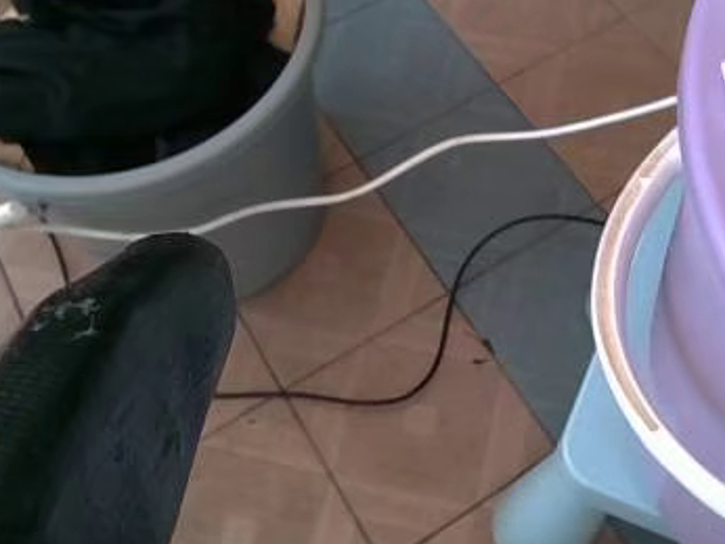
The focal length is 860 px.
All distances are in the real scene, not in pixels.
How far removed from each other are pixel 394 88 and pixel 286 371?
34.7cm

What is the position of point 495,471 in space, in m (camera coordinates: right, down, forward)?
(0.129, 0.193, 0.819)

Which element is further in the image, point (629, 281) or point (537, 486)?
point (537, 486)

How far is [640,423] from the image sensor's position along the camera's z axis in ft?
0.94

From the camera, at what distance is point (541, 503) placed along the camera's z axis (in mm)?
670

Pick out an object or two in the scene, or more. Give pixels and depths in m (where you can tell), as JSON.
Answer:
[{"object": "thin black cable", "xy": [392, 400]}, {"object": "pale blue plastic stand", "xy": [577, 473], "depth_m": 0.532}]

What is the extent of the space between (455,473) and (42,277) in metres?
0.48

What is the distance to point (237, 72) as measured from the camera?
2.208 ft

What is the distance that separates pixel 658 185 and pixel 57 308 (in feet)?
0.91

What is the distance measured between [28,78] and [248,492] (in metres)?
0.43

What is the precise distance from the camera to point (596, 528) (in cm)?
69.0

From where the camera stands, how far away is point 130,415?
74mm

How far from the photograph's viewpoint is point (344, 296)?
903 mm

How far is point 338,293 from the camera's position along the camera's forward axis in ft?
2.97

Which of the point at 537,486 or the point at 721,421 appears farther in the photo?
the point at 537,486

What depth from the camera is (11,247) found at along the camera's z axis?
0.96 metres

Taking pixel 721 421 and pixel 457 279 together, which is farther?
pixel 457 279

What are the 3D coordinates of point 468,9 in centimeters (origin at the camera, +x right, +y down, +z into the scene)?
(12.9, -31.9, 100.9)
